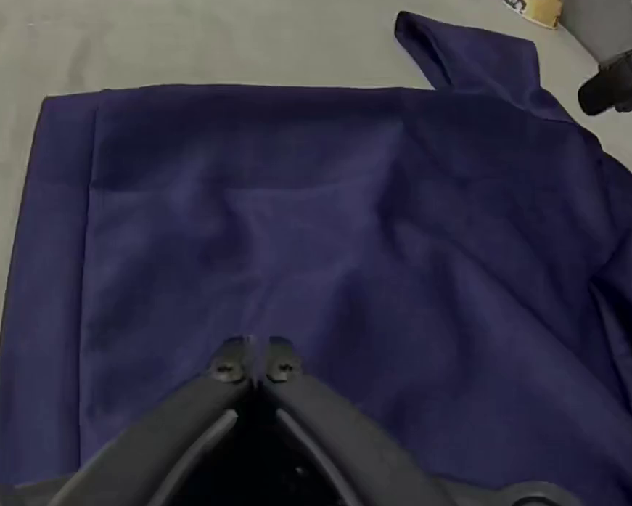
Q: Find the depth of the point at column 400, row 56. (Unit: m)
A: Along the camera's viewing axis, the point at column 400, row 56 is 0.425 meters out.
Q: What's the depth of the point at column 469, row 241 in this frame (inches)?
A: The camera sees the point at column 469, row 241 at a depth of 11.3 inches.
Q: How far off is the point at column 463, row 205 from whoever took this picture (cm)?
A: In camera coordinates, the point at column 463, row 205 has a depth of 30.2 centimeters.
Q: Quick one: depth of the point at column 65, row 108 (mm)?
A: The range from the camera to the point at column 65, row 108 is 249 millimeters.
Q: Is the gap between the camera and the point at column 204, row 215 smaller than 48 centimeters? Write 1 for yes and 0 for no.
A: 1
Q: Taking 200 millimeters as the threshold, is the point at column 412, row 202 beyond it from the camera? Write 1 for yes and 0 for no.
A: 1
